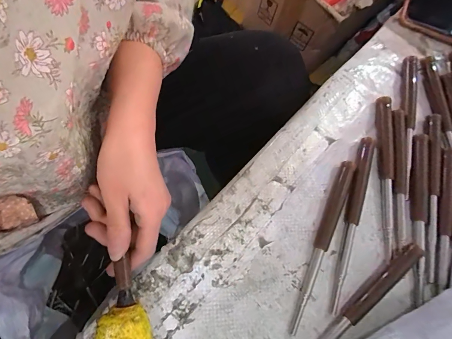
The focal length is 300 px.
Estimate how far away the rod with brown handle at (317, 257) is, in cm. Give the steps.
Edges: (349, 161), (290, 335)
Physical size ≈ 17.6 cm
Apparent size = √((349 − 290)² + (335 − 161)²) = 184 px
Distance = focal length × physical size / apparent size = 300 × 17.6 / 184 = 28.7 cm
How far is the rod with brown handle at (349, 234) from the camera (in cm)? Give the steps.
Edges: (368, 137), (332, 314)
Physical size ≈ 18.1 cm
Apparent size = √((368 − 332)² + (314 − 137)²) = 181 px
Distance = focal length × physical size / apparent size = 300 × 18.1 / 181 = 30.0 cm
